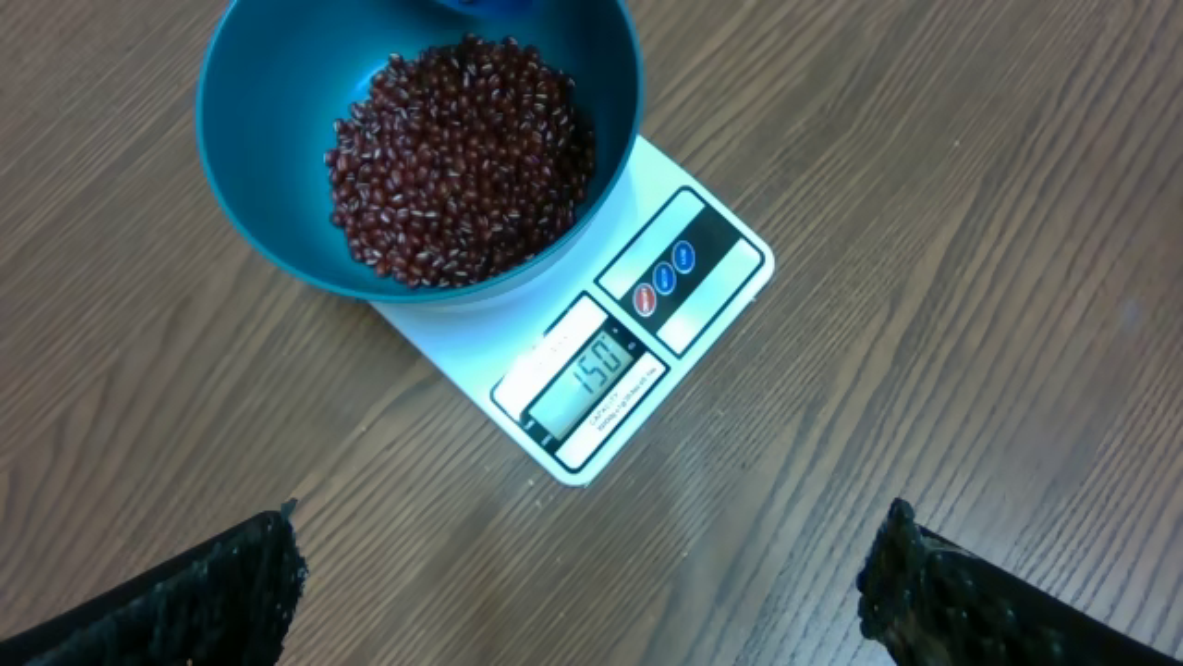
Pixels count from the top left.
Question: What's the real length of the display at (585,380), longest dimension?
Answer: 5.2 cm

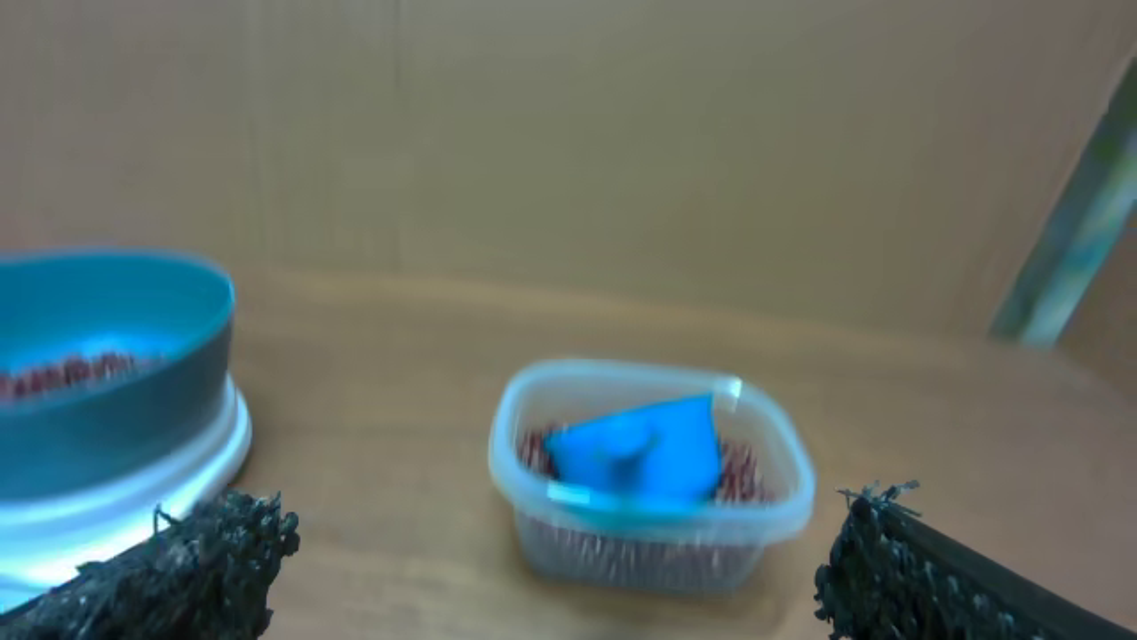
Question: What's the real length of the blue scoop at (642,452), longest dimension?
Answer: 7.8 cm

